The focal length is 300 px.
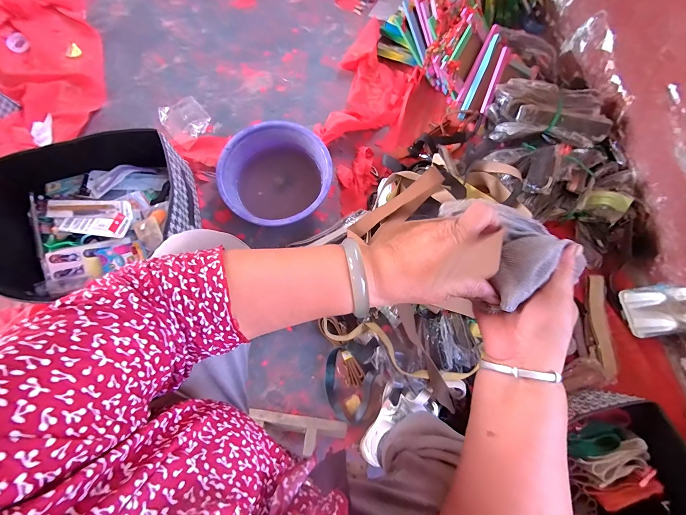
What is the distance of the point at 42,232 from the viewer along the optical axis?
805 mm

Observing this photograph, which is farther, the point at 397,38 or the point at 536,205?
the point at 397,38

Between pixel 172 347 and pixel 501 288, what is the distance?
0.28 meters

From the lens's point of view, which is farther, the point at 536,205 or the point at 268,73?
the point at 268,73

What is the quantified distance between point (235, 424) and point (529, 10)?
4.734 feet

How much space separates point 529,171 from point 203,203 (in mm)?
900

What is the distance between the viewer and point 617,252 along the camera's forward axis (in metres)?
0.84

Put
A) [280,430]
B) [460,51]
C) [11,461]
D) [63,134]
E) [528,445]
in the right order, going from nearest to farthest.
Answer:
[11,461] < [528,445] < [280,430] < [460,51] < [63,134]

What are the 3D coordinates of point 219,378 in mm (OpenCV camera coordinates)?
(-155, 151, 376)

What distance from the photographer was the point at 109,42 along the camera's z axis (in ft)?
3.15

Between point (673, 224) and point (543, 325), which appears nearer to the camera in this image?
point (543, 325)

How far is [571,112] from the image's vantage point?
0.78 metres

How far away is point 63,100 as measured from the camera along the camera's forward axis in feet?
3.09

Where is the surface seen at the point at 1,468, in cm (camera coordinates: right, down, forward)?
(-15.0, 9.2, 13.2)

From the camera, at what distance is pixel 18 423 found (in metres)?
0.14

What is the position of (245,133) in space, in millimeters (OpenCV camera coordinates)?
(-259, -331, 796)

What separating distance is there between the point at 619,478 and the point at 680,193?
685mm

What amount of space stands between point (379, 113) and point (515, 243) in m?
0.78

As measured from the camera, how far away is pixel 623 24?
32.12 inches

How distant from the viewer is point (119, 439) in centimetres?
18.5

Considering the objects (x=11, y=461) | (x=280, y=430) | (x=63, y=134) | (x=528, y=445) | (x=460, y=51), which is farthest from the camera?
(x=63, y=134)

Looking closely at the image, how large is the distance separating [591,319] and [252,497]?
37.43 inches

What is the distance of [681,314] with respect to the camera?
28.05 inches
